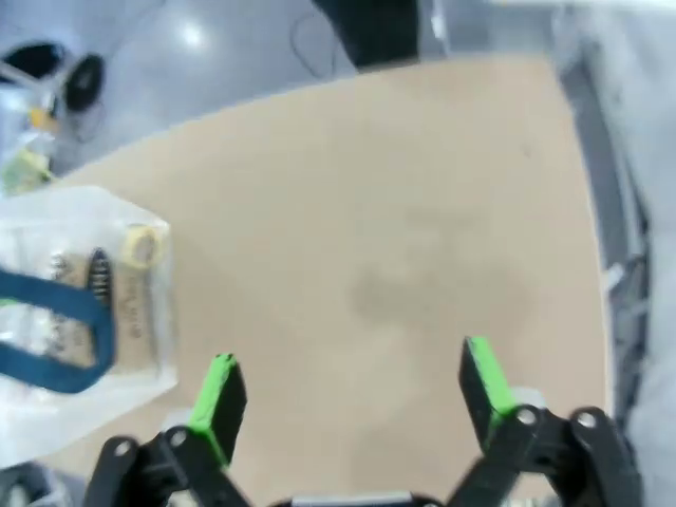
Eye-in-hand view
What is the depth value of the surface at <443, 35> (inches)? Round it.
47

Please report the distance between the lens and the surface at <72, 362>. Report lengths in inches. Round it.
13

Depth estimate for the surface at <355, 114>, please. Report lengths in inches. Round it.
18

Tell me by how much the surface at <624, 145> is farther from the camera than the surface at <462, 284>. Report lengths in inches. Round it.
28

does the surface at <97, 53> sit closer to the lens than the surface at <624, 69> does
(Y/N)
N

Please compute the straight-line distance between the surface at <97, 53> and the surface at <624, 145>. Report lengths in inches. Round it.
107

